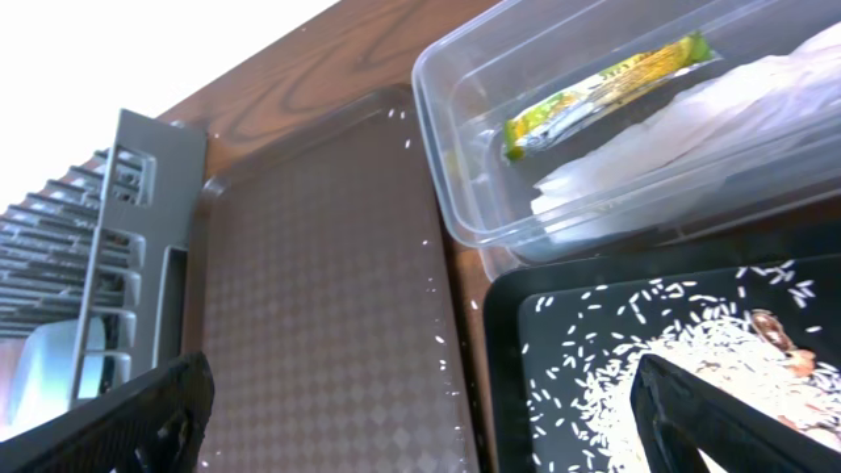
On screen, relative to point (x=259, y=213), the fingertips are lower.
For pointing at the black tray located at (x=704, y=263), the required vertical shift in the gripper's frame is down.
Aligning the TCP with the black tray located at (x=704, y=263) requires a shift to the right.
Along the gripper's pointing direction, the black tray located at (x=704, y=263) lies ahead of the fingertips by 13.9cm.
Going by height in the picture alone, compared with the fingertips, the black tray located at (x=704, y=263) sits higher.
